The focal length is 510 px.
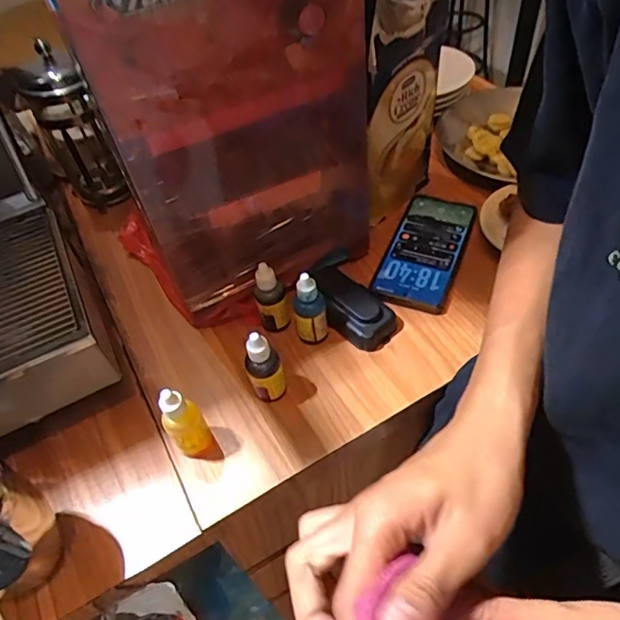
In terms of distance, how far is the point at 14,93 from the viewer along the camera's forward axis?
0.546 metres

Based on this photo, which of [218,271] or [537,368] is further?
[218,271]

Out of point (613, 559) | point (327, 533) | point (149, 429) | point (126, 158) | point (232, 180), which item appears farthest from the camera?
point (149, 429)

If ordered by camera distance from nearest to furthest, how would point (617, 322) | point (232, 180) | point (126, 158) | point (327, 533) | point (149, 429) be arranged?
point (617, 322)
point (327, 533)
point (126, 158)
point (232, 180)
point (149, 429)

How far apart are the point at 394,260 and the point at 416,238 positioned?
0.044m

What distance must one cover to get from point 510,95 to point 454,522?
27.06 inches

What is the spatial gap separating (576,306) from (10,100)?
0.591 metres

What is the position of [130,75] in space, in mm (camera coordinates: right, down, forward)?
(-115, -150, 328)

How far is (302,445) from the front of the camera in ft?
1.426

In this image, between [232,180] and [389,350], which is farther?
[389,350]

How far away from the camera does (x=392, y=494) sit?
0.258 m

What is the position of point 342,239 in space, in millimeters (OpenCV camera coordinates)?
(34, -74, 540)

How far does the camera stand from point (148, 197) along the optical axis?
40.4cm

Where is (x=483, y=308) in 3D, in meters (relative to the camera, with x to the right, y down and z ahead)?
(0.172, -0.002, 0.509)

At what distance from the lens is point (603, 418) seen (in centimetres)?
27.2

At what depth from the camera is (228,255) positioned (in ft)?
1.575

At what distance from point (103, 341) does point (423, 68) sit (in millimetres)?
421

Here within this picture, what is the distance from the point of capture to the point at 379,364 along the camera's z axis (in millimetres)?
488

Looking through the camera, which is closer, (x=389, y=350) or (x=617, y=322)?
(x=617, y=322)

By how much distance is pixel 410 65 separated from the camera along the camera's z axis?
50.0 cm

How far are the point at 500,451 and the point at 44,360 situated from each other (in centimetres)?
33.1

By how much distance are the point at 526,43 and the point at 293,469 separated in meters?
2.373

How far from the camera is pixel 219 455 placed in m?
0.437
